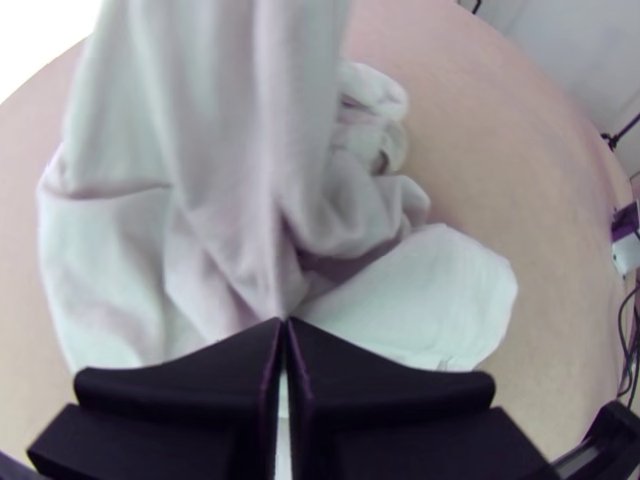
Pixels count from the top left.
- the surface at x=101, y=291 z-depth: 133mm
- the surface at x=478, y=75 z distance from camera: 305mm
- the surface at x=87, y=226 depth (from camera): 140mm
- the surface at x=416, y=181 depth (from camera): 215mm
